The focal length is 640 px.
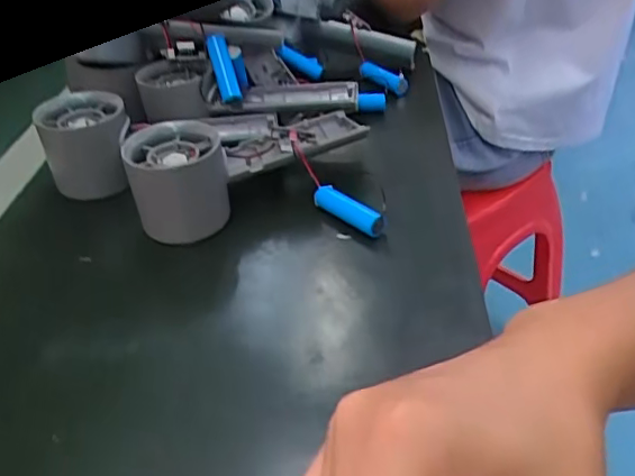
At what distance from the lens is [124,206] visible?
38.9 centimetres

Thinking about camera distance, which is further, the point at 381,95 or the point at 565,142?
the point at 565,142

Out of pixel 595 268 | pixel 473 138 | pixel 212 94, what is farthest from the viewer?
pixel 595 268

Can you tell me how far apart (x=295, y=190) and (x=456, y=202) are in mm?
485

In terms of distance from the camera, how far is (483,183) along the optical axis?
0.834m

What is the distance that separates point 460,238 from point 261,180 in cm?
58.1

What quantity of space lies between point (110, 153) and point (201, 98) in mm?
82

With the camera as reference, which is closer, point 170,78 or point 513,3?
point 170,78

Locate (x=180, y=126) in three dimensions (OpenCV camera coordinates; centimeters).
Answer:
(-8.2, -6.7, 37.8)

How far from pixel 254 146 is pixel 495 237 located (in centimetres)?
58.4

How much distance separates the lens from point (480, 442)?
184 mm

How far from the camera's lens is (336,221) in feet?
1.261

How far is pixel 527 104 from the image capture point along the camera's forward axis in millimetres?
742

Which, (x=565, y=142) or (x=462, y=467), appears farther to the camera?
(x=565, y=142)

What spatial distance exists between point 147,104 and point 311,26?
6.07 inches

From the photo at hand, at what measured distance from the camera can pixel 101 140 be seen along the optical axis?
37.7 cm

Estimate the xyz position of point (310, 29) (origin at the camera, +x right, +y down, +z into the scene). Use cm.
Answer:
(-0.5, -17.0, 51.9)

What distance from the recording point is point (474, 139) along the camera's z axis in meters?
0.758

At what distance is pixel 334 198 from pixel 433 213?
46.3cm

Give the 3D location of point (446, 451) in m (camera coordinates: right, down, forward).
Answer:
(0.036, 0.060, 0.179)

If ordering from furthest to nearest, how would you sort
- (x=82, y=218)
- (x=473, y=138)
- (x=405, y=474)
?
(x=473, y=138) → (x=82, y=218) → (x=405, y=474)

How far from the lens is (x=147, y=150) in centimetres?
37.1

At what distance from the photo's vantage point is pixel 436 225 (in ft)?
2.804
